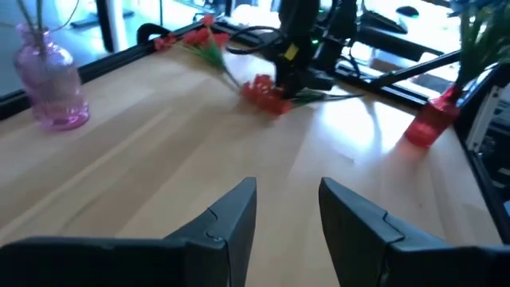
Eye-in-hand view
* **the blooms located at column 267, row 94 forward distance from tips along the tool axis:** 41.7 cm
